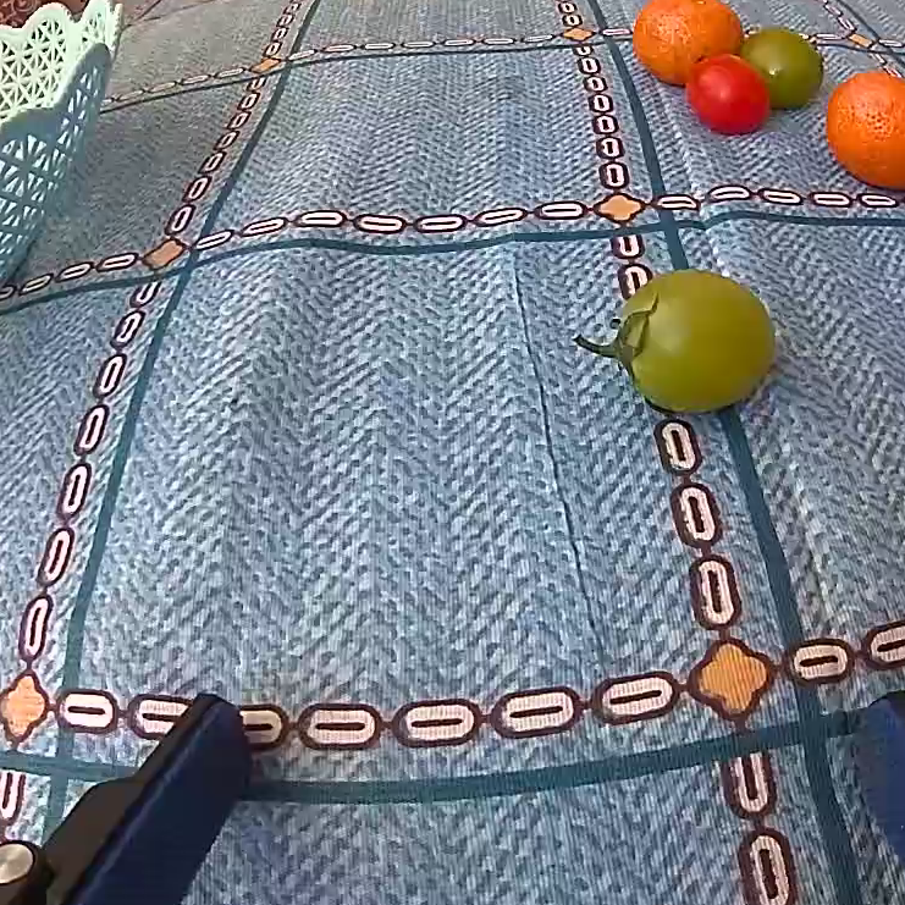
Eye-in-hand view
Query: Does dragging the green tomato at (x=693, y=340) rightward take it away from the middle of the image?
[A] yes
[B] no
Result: [A] yes
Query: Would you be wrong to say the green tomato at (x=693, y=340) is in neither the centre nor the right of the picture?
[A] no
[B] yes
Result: [B] yes
